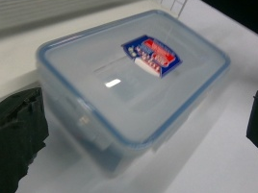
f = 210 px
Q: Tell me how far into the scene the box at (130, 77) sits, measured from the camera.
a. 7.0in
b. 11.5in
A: a
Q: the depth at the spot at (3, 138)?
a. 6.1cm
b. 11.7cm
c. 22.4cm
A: a
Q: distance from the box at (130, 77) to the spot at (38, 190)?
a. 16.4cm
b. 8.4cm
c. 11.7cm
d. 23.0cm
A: c
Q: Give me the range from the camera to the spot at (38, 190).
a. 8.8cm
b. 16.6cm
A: b
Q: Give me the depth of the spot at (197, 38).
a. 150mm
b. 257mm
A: b
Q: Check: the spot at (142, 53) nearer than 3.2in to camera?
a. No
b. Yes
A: a
